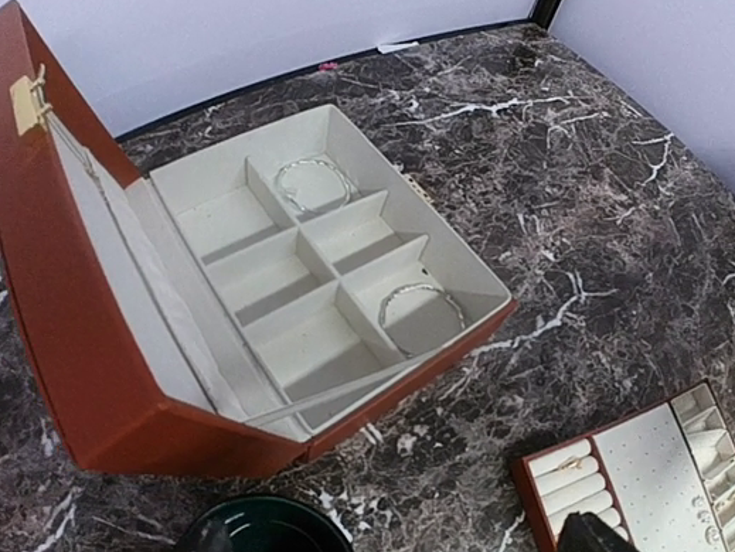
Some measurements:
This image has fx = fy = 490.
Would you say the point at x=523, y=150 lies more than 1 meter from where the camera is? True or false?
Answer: false
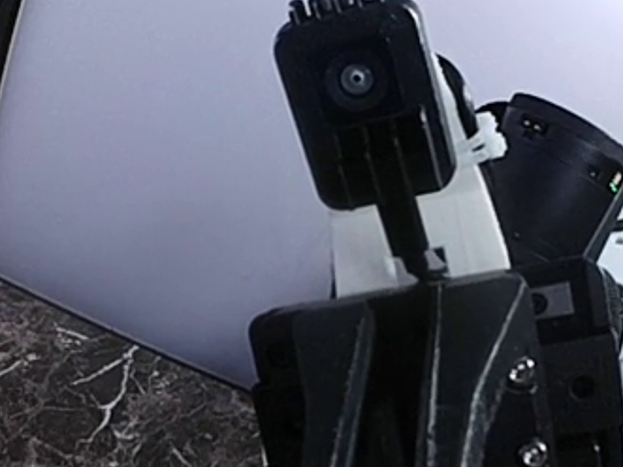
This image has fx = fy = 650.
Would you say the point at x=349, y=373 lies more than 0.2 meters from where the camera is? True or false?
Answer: false
